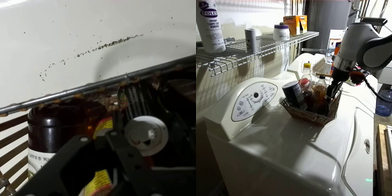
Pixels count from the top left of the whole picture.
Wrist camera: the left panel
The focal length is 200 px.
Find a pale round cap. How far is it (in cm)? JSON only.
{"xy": [146, 134], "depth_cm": 16.7}
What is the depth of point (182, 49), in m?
0.24
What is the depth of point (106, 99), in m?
0.26
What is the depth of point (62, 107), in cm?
21.0
